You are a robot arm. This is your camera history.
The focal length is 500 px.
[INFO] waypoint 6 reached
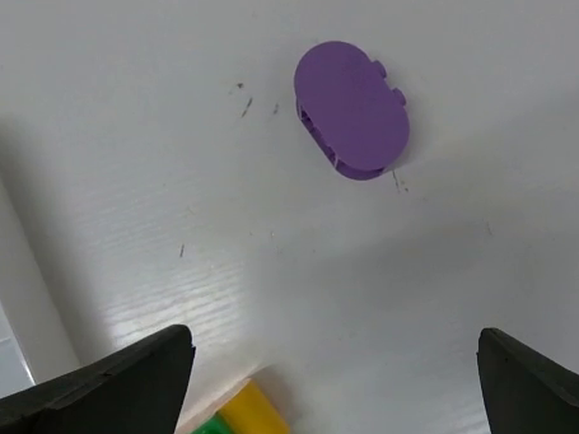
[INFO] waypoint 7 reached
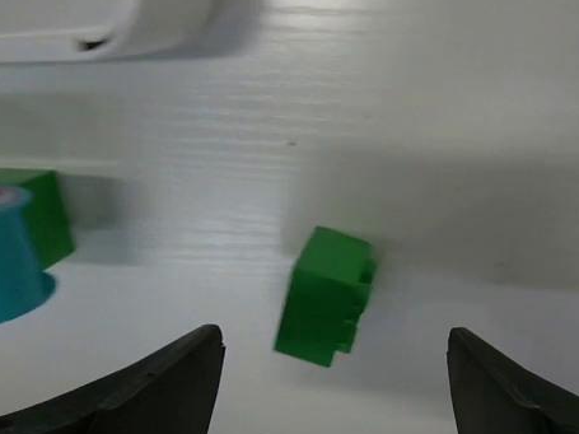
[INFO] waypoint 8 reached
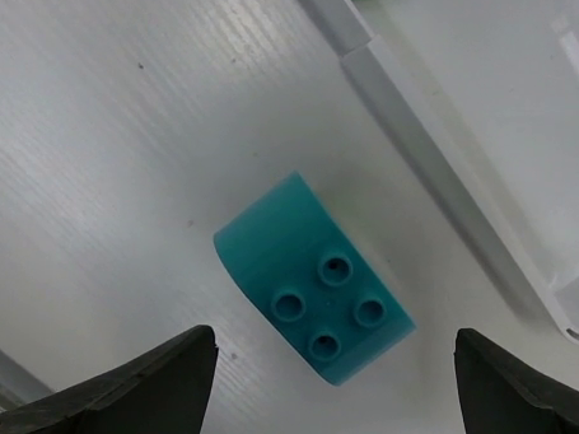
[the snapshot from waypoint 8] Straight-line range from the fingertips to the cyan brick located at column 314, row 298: 0.7 inches.
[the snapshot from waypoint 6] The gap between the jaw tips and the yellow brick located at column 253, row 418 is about 3.9 inches.
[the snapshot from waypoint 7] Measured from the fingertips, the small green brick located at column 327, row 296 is 0.6 inches away.
